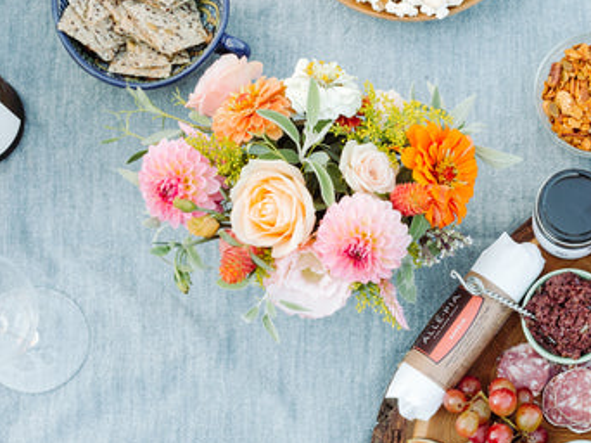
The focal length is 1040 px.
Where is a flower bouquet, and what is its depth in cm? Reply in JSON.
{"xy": [308, 187], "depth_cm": 65.5}
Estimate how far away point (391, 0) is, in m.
0.819
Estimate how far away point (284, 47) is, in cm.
86.4
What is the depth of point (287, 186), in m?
0.597
